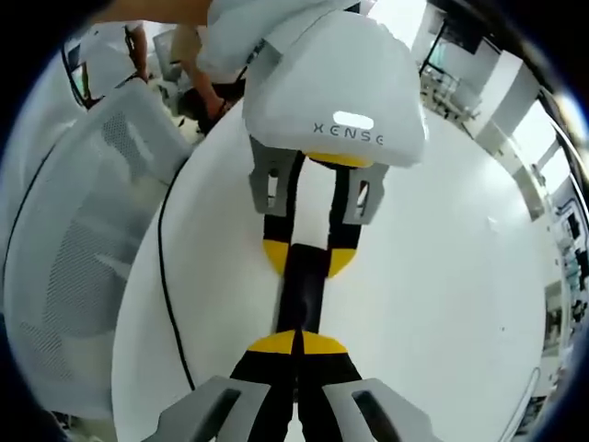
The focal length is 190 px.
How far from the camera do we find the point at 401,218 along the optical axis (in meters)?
0.230

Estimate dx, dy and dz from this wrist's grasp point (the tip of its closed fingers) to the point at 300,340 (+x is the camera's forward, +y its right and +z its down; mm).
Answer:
(-35, -9, 0)

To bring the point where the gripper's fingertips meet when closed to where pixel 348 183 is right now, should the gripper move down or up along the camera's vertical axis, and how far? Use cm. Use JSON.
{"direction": "up", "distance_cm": 9.0}

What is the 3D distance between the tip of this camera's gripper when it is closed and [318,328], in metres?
0.047

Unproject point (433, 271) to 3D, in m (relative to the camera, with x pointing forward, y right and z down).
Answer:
(0.204, 0.180, 0.045)

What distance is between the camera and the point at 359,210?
0.436ft

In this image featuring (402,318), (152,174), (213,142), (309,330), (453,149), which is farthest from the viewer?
(453,149)

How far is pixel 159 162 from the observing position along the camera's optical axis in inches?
8.25

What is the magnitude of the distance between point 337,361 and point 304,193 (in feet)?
0.631

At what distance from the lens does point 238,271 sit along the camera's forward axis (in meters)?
0.184

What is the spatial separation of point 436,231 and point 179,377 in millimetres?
368

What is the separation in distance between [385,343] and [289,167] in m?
0.189

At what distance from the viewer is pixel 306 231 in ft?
0.683

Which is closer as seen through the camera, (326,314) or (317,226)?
(326,314)

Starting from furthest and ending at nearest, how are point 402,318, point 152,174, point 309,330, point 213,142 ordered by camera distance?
point 213,142, point 152,174, point 402,318, point 309,330

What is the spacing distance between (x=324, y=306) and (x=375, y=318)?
0.186 ft

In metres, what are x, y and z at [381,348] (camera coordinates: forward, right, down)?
(0.164, 0.089, 0.116)

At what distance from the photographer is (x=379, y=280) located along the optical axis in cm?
19.4

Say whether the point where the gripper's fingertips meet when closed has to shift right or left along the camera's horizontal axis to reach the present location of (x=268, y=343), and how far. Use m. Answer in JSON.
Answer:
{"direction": "left", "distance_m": 0.024}

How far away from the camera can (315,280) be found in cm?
17.6

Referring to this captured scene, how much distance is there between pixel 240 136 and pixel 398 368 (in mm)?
374

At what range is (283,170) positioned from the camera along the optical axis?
0.387 ft

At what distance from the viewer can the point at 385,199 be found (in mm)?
240

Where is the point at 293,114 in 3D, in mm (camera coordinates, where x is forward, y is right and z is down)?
(41, -1, -30)

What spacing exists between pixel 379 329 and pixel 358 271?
6.7cm

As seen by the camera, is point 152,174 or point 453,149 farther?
point 453,149

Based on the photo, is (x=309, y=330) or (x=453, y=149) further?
(x=453, y=149)
